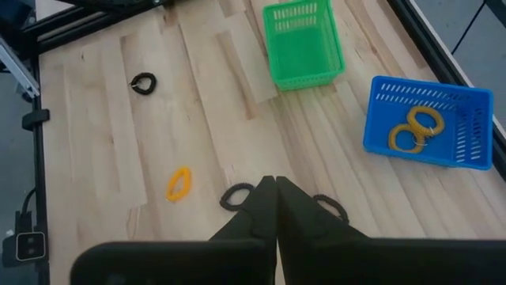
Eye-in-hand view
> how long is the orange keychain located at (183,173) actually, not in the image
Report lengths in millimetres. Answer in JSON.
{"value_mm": 62}
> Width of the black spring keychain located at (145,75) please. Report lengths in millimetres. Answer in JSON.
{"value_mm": 48}
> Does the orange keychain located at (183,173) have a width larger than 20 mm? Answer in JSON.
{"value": true}
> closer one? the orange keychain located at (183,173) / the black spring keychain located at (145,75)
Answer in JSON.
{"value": "orange keychain"}
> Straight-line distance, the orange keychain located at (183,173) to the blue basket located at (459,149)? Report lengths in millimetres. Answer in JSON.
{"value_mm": 429}
